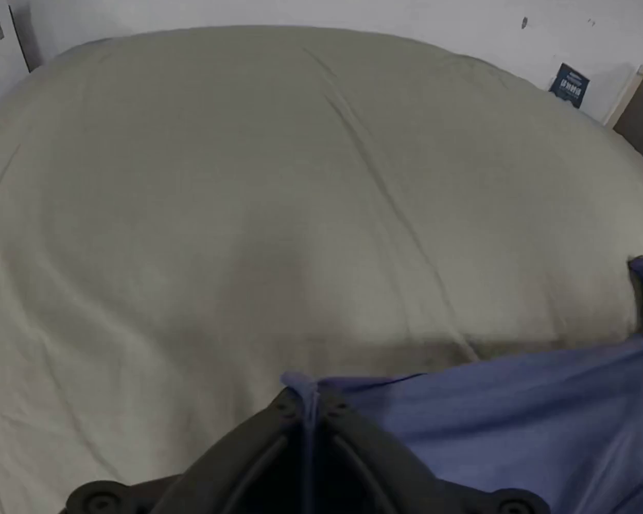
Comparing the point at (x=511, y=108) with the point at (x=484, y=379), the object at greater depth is the point at (x=511, y=108).
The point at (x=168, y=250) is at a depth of 18 cm.
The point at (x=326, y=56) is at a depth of 43 cm.
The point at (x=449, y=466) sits 14 cm from the camera.
